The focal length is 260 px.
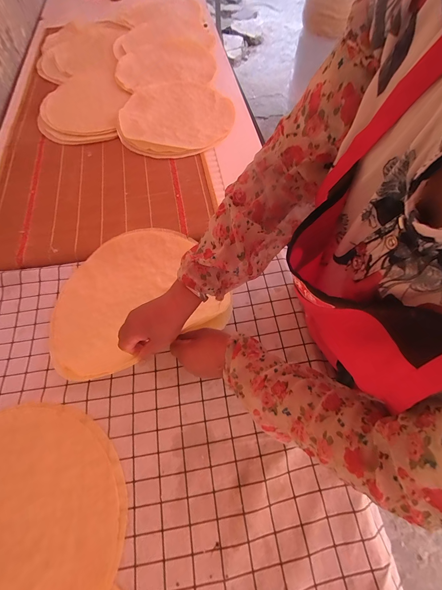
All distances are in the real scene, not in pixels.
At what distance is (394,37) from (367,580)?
0.615 meters

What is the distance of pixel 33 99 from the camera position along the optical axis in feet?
3.054

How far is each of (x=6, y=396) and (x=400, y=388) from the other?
62.5 centimetres

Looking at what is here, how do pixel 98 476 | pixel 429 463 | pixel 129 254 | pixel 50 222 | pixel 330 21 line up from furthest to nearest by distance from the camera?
1. pixel 330 21
2. pixel 50 222
3. pixel 129 254
4. pixel 98 476
5. pixel 429 463

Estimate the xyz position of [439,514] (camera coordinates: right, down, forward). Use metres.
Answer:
(0.169, 0.169, 0.204)

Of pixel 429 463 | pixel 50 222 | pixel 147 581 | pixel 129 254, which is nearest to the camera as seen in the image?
pixel 429 463

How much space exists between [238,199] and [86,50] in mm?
1309

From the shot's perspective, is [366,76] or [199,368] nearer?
[366,76]

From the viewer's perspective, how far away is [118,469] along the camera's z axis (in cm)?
43.6

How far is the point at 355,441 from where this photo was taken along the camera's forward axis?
25.7 centimetres

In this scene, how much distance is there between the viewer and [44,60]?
107.9 cm

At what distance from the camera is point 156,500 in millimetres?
415

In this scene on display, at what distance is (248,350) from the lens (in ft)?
1.185

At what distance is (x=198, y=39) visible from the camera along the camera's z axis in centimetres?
106.1

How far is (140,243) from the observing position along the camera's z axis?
617 mm

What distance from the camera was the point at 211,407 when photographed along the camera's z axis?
1.552 ft

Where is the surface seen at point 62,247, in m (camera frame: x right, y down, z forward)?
(-0.377, -0.112, 0.632)

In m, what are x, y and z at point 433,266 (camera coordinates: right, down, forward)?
(0.144, -0.020, 0.180)

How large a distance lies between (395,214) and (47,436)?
0.589 m

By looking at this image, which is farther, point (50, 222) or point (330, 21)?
point (330, 21)

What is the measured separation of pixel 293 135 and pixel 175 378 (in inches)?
16.72

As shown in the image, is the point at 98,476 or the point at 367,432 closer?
the point at 367,432

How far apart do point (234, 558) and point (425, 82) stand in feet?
1.860
